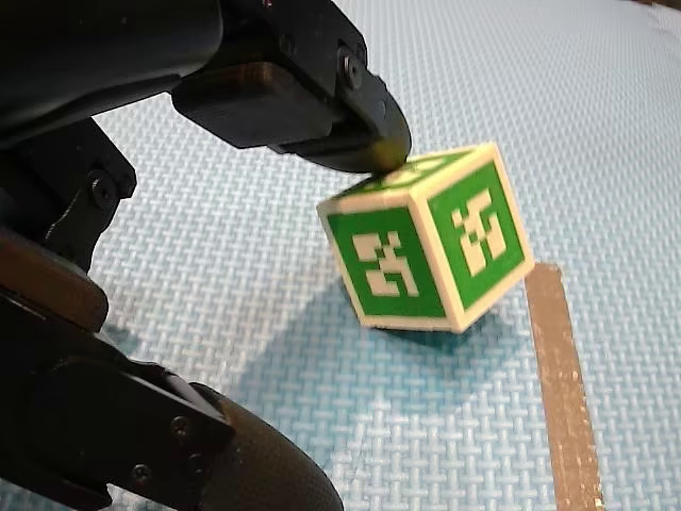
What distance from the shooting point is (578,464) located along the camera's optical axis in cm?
14.4

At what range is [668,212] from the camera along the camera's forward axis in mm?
227

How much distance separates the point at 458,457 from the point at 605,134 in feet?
0.632

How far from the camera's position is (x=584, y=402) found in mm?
158

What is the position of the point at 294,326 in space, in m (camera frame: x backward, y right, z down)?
(-0.180, 0.001, 0.009)

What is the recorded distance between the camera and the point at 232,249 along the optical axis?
0.207 metres

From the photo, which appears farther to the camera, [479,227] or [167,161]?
[167,161]

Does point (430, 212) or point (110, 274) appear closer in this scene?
point (430, 212)

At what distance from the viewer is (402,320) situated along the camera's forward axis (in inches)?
6.46

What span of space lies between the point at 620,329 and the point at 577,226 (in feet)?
0.165

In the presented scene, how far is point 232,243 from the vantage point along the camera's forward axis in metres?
0.209

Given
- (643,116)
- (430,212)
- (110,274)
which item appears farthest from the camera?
(643,116)

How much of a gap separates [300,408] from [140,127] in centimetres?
15.4

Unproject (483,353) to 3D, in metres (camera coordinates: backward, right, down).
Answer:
(-0.172, 0.048, 0.015)

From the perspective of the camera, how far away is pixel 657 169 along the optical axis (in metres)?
0.253

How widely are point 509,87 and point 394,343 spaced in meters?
0.187

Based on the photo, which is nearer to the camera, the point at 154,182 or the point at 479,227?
the point at 479,227

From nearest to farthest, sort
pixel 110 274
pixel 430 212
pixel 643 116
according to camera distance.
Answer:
pixel 430 212 < pixel 110 274 < pixel 643 116

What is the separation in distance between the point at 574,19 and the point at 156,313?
0.379 metres

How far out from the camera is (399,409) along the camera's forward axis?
0.520ft

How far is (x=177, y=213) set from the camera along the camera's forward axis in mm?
222

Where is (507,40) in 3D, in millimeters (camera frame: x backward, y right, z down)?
(-365, 123, -141)
